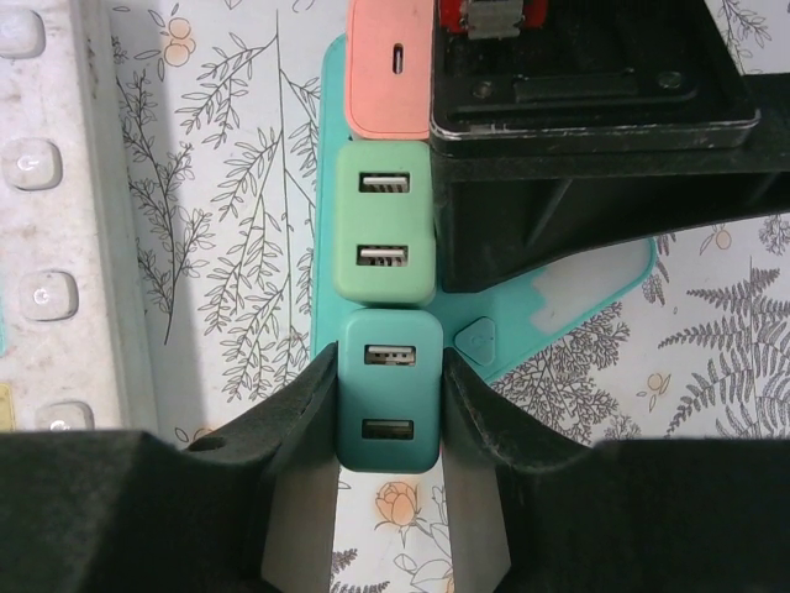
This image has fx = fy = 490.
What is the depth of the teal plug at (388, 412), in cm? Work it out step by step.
Actual size ~ 4.0 cm
Edge pixels: (387, 472), (391, 310)
Size in pixels = sqrt((391 - 387)**2 + (472 - 310)**2) = 162 px
Distance from the camera = focal length * actual size / size in pixels = 490 * 4.0 / 162 = 12.1 cm
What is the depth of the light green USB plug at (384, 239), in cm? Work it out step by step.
Actual size ~ 4.1 cm
Edge pixels: (384, 141), (384, 303)
Size in pixels = 303 - 141 = 162 px
Distance from the camera = focal length * actual size / size in pixels = 490 * 4.1 / 162 = 12.4 cm
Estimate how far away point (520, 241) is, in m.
0.126
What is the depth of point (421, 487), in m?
0.201
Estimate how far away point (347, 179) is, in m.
0.123
